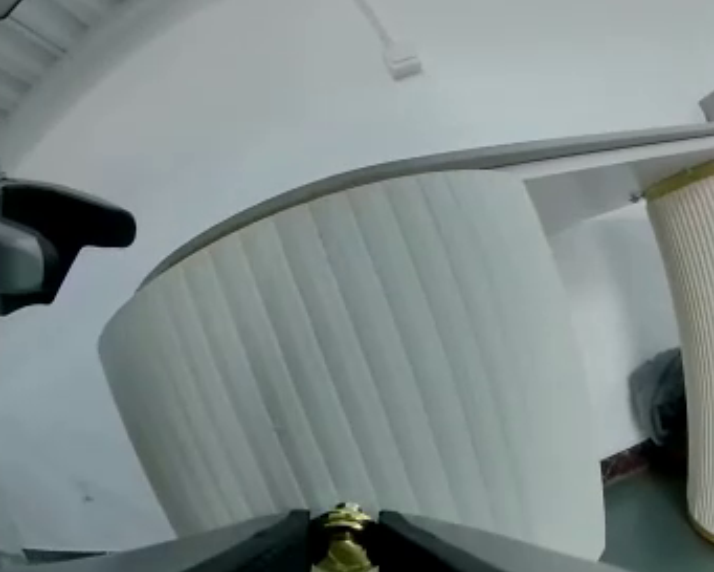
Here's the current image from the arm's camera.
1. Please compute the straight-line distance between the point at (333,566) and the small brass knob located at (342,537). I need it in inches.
Straight line: 0.5 in.
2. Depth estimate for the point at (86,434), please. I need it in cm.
About 91.5 cm.
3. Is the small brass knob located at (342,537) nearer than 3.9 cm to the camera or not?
no
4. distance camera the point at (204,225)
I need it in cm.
Looks like 91.2 cm.
